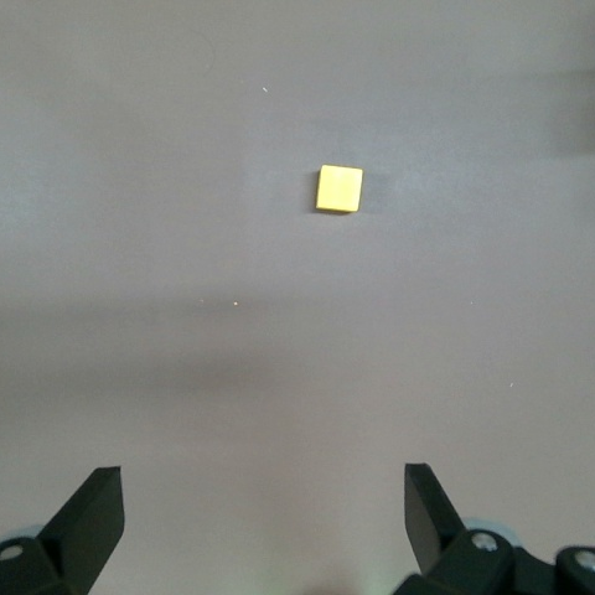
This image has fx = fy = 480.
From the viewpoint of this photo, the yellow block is 58 centimetres away.
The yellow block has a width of 5 centimetres.
